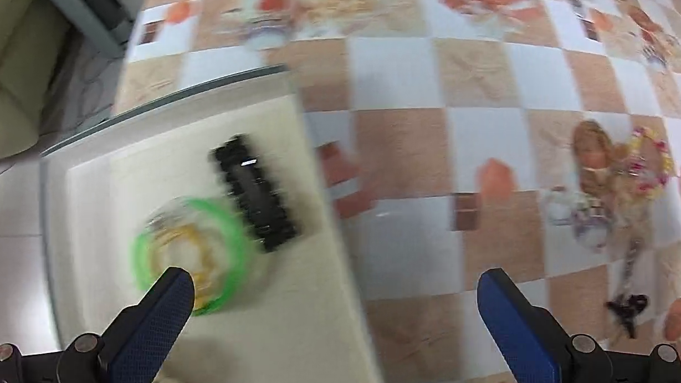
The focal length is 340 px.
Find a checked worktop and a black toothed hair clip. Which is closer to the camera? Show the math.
Checked worktop: pixel (387, 71), depth ≈ 24.1 cm
Black toothed hair clip: pixel (257, 193), depth ≈ 20.8 cm
Depths: 20.8 < 24.1
Closer to the camera: black toothed hair clip
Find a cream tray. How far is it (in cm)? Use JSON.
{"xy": [326, 348], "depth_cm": 18.8}
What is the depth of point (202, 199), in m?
0.215
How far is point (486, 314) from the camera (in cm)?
9.4
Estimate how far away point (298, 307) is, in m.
0.195
